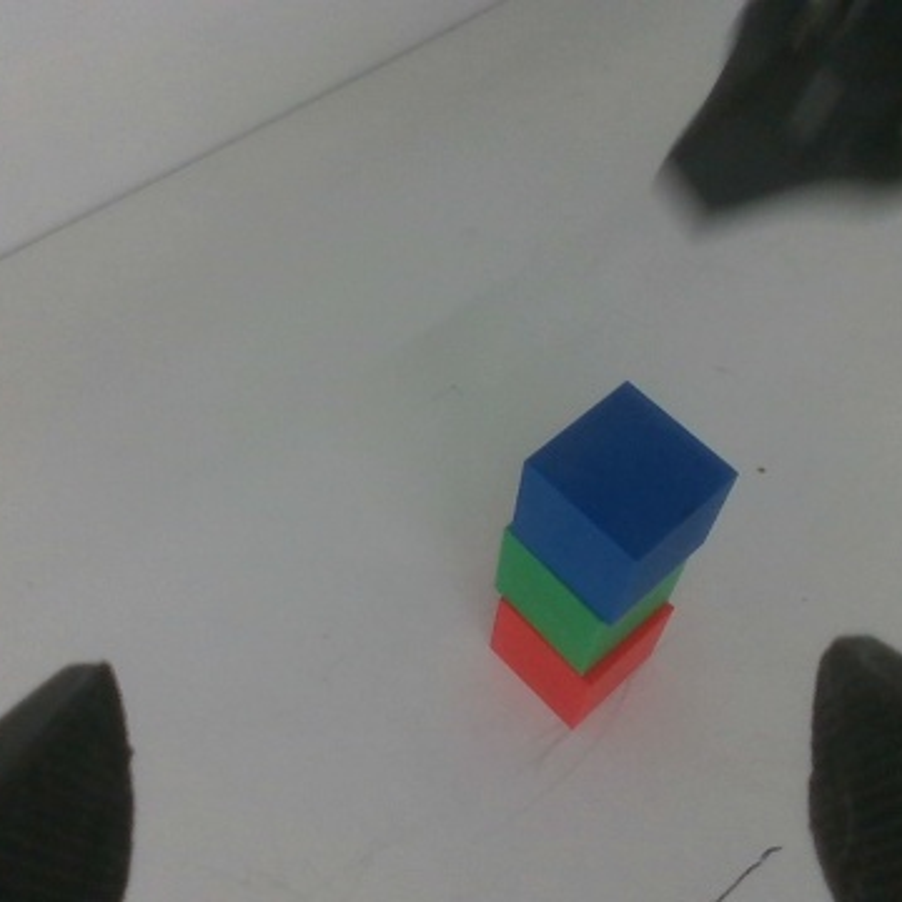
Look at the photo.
The separation between the fingertips and the blue cube near <625, 497> measures 24.8 centimeters.
